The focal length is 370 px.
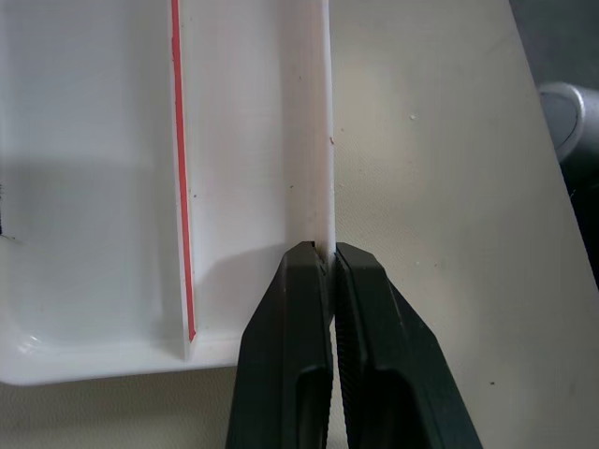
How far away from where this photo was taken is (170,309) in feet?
0.359

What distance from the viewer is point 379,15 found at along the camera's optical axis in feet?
0.459

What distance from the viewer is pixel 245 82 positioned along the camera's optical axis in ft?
0.372

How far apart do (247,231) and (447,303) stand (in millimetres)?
67

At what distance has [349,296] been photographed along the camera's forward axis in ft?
0.229

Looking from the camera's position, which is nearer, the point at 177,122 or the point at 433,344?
the point at 433,344

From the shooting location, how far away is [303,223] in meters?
0.105

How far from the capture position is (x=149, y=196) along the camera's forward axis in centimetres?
11.0

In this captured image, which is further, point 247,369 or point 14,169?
point 14,169

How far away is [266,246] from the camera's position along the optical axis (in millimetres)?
110

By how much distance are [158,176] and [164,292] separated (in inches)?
1.35

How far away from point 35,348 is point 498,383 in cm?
13.5

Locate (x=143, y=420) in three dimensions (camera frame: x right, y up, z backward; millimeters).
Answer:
(-39, -49, -92)

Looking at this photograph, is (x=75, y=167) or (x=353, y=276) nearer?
(x=353, y=276)

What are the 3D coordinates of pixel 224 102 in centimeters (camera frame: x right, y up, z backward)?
(-2.3, 3.8, -11.1)

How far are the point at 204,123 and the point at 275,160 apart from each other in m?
0.024

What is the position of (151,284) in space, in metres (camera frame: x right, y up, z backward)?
(-0.044, -0.017, -0.109)

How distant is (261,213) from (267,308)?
0.045 m

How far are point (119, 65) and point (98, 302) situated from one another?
6.9 cm

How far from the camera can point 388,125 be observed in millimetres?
130

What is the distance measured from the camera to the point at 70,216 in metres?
0.101
